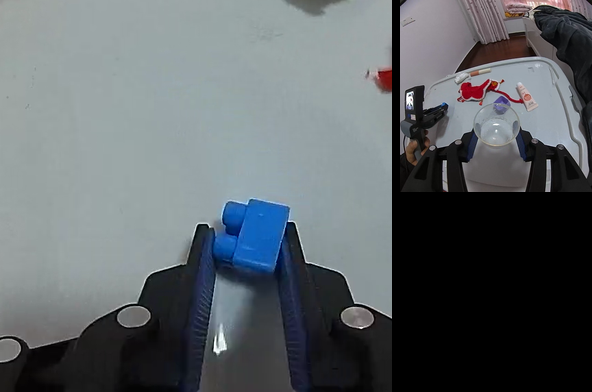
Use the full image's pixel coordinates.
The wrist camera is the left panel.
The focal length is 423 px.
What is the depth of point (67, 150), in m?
0.148
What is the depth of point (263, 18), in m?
0.173
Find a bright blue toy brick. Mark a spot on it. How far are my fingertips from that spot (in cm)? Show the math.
Where the fingertips would meet: pixel (246, 247), depth ~ 13.1 cm
Bright blue toy brick: pixel (251, 234), depth ~ 11.2 cm
Forward = object depth - fingertip depth = 11.2 - 13.1 = -1.9 cm
Right of the fingertips ~ 0.1 cm
Down from the fingertips ~ -0.9 cm
Straight-line distance = sqrt(forward**2 + right**2 + down**2) = sqrt((-1.9)**2 + 0.1**2 + (-0.9)**2) = 2.1 cm
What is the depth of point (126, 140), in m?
0.148
